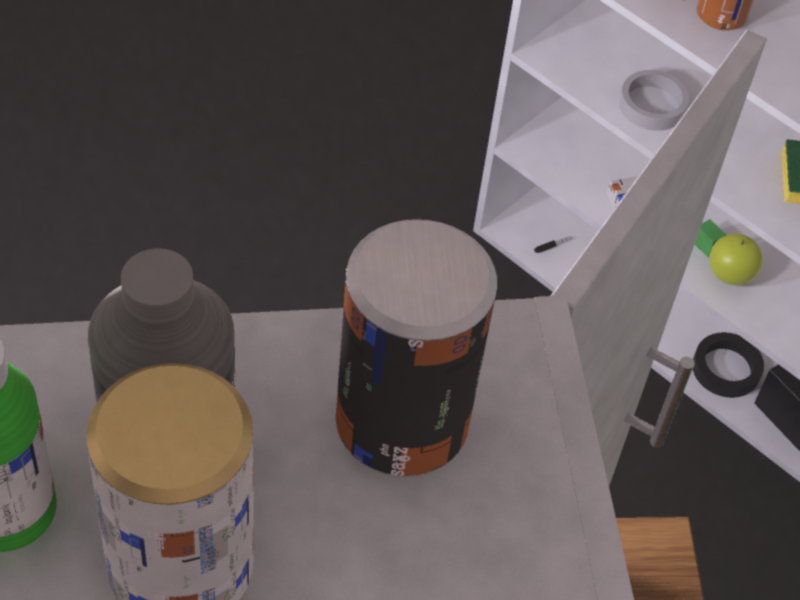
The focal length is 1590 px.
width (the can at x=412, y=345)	6 cm.
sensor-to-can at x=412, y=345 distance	68 cm.
